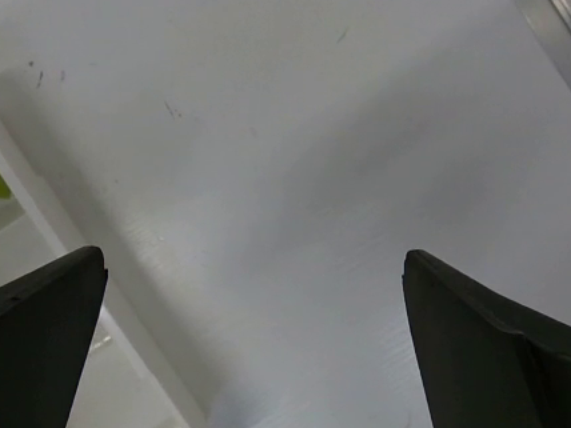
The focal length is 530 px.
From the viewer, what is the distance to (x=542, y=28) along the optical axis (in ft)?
1.20

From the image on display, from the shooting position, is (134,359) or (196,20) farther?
(196,20)

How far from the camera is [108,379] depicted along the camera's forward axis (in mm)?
327

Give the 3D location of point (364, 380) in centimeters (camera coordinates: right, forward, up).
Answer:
(5.1, 34.2, -10.7)

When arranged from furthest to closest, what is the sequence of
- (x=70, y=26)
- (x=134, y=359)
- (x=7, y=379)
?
(x=70, y=26) > (x=134, y=359) > (x=7, y=379)

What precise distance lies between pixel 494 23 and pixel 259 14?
6.17 inches

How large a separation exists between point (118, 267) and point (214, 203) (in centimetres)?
7.3

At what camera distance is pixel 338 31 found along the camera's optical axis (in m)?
0.34

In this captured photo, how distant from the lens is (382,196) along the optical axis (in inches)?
13.44

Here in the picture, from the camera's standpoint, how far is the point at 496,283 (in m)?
0.35

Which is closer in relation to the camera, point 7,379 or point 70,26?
point 7,379

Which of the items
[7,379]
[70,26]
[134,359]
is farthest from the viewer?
[70,26]

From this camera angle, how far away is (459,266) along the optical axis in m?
0.34

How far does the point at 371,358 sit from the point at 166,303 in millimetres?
136

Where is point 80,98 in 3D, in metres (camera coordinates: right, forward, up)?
(-0.131, 0.327, 0.074)

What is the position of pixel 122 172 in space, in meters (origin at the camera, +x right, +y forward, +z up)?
(-0.104, 0.330, 0.026)

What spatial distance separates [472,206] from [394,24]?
13.0cm

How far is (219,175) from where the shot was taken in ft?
1.10

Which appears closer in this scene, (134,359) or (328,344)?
(134,359)

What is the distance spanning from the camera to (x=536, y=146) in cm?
34.9

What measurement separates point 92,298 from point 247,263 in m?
0.20

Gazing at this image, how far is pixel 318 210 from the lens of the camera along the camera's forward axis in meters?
0.34

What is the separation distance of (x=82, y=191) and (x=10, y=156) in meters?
0.05
